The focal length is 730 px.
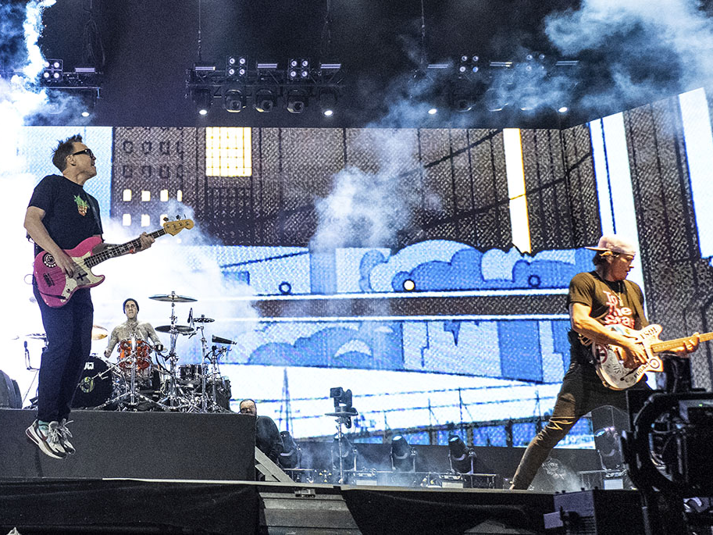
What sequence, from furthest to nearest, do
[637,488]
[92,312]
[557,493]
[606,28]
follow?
[606,28]
[92,312]
[557,493]
[637,488]

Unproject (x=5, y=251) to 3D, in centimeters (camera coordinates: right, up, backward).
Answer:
(-478, 22, -1000)

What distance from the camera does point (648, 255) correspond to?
996 cm

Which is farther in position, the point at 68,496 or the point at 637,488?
the point at 68,496

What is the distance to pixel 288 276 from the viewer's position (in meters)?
10.7

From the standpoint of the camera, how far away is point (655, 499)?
2.48 meters

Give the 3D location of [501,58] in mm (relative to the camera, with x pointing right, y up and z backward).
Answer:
(1988, 2853, -10020)

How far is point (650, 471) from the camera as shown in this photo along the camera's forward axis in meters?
2.48

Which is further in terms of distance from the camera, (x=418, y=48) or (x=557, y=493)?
(x=418, y=48)

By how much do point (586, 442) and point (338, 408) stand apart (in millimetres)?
3508

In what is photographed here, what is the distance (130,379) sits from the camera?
636 cm

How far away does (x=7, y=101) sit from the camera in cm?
1012

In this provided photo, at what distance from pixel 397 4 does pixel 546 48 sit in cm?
211

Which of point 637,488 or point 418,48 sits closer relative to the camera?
point 637,488

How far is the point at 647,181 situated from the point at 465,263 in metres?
2.75

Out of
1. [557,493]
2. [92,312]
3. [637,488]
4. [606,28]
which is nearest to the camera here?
[637,488]

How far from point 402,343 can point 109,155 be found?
5.09 meters

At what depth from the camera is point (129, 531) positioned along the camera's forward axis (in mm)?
3589

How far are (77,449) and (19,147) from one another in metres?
7.48

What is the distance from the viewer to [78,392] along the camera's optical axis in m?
5.92

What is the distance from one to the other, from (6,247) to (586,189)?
826 centimetres

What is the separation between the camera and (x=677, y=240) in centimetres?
965

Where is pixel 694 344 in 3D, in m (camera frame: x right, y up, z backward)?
(1.96, -0.44, -4.23)
